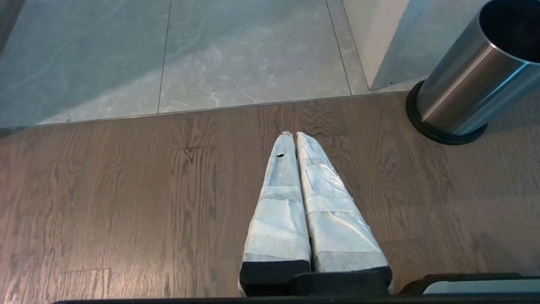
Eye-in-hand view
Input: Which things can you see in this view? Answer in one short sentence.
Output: I can see a metal bin, a wood-look floor, grey tiles, a pale wall corner and two gripper fingers wrapped in whitish tape.
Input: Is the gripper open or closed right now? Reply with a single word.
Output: Closed
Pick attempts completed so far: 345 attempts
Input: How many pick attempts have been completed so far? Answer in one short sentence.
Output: So far, 345 attempts have been completed.
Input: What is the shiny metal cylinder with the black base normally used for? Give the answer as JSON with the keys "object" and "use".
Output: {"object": "trash bin", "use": "holding rubbish"}
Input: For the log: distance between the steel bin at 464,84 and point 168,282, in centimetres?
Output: 83
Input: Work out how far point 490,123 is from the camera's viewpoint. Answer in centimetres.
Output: 80
